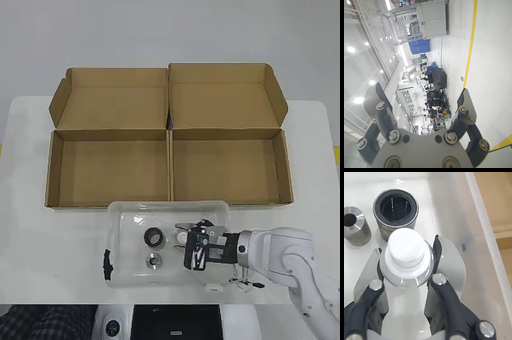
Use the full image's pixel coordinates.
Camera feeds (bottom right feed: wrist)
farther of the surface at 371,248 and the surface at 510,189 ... The surface at 510,189
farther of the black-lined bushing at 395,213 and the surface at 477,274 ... The black-lined bushing at 395,213
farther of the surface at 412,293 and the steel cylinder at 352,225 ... The surface at 412,293
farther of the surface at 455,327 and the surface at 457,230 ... The surface at 457,230
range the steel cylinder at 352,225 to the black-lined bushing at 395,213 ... 5.9 cm
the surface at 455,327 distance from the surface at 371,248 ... 17.7 cm
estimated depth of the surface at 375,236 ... 21.1 cm
